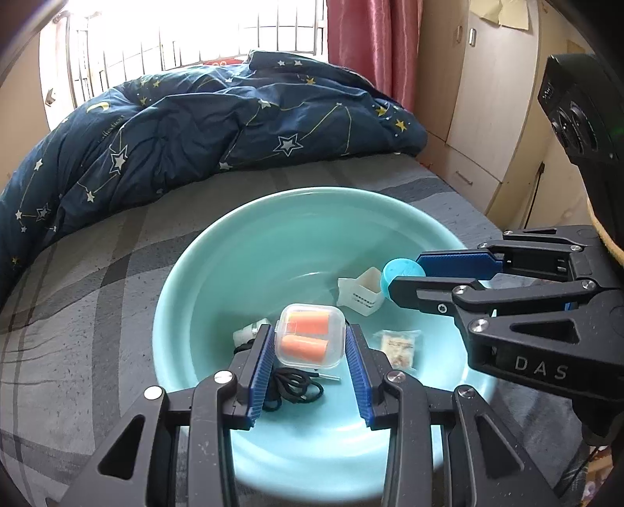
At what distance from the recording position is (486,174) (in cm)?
75.8

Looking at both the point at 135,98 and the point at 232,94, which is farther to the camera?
the point at 135,98

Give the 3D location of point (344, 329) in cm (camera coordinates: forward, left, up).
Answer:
(12.1, -1.9, -3.1)

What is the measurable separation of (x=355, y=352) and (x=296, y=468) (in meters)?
0.083

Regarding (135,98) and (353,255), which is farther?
(135,98)

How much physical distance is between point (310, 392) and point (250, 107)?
0.449 m

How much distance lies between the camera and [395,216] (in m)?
0.234

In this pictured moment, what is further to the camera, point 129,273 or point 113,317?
point 129,273

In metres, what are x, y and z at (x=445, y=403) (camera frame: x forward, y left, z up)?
(0.064, -0.048, -0.046)

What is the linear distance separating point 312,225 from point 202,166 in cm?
31.2

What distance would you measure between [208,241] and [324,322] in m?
0.141

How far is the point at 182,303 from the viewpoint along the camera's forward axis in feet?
0.572

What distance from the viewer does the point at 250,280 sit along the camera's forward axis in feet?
0.811

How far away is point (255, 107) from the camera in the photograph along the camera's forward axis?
1.175 feet

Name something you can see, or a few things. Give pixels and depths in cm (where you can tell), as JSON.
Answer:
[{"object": "clear earplug case", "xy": [310, 336]}, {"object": "black cable", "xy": [291, 388]}, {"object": "teal basin", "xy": [273, 211], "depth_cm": 24.3}, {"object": "white open box", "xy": [361, 291], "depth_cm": 23.8}, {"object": "red curtain", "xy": [371, 51]}]

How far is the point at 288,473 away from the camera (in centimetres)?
9.5

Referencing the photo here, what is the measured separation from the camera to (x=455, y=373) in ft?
0.490

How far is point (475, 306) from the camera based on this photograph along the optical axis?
78 mm
